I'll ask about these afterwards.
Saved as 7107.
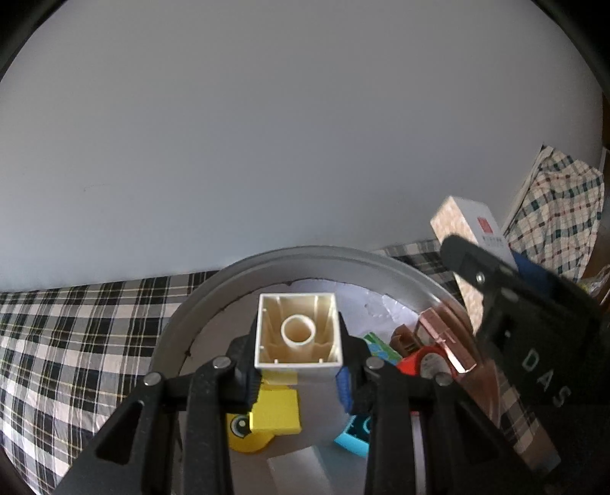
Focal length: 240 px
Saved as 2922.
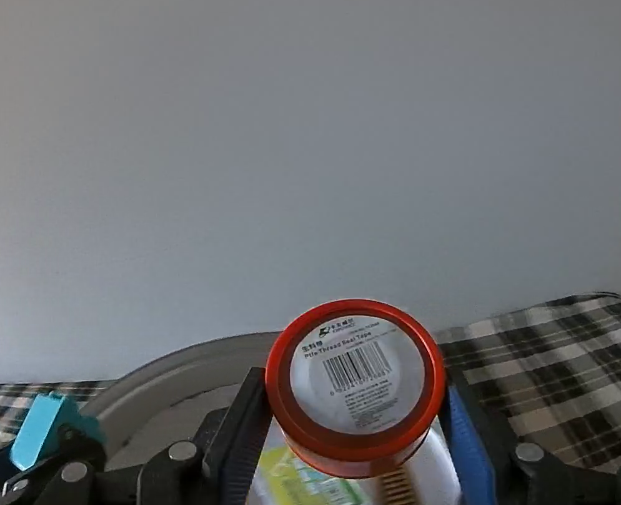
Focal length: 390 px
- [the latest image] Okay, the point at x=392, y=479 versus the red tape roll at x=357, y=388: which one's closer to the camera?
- the red tape roll at x=357, y=388
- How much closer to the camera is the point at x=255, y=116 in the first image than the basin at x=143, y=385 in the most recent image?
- 0.096 metres
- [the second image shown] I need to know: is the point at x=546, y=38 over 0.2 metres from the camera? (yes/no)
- yes
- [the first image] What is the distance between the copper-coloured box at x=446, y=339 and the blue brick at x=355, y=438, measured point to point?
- 0.115 metres
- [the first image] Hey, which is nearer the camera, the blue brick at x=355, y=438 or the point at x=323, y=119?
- the blue brick at x=355, y=438
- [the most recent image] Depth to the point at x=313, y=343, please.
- 0.115 metres
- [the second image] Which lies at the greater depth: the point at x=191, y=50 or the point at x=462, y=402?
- the point at x=191, y=50
